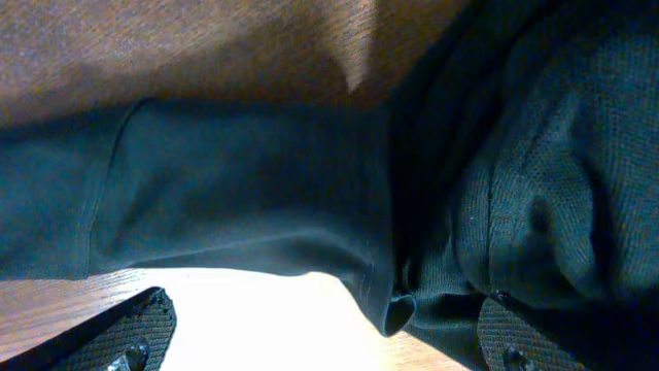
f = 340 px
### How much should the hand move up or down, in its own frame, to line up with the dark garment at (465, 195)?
Up 2.9 cm.

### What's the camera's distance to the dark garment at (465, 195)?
9.4 cm.

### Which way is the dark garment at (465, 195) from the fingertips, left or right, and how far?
Right 4.0 cm.

